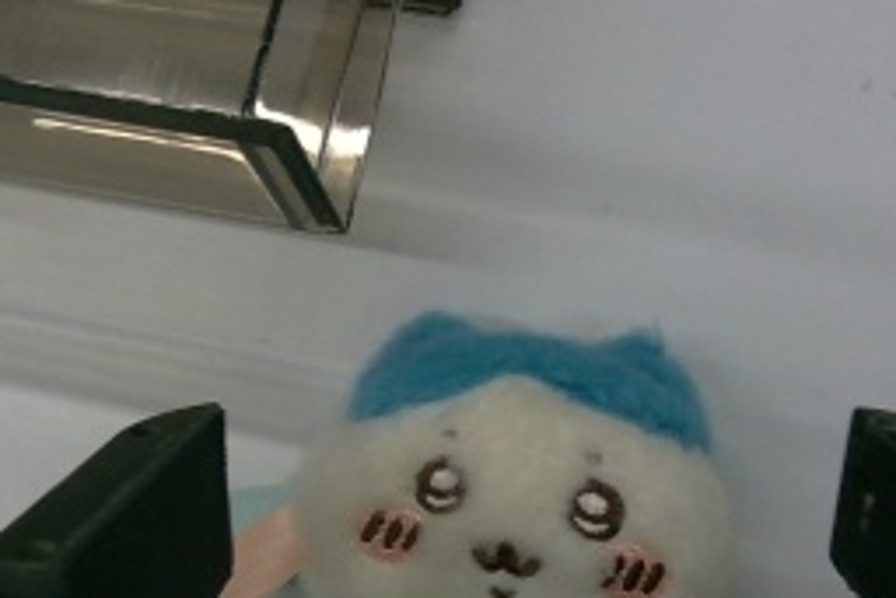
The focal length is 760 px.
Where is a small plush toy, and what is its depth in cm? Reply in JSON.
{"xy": [509, 522], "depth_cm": 9.7}
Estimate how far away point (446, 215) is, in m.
0.15
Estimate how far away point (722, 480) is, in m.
0.13
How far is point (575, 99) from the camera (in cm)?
15.3
